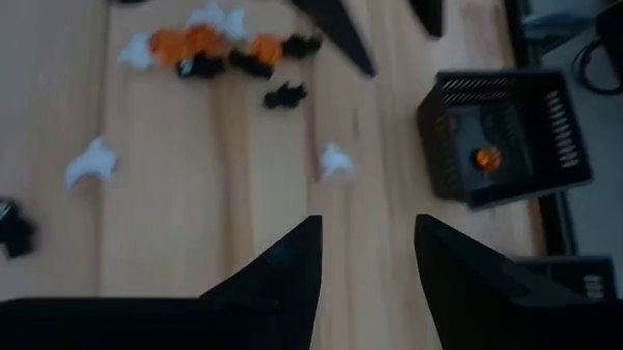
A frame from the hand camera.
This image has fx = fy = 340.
The small orange pumpkin near (266, 45) lies ahead of the gripper tips, along the gripper axis, by 0.185m.
Aligning the claw with the small orange pumpkin near (266, 45) in the tool frame takes 0.065m left and 0.055m up.
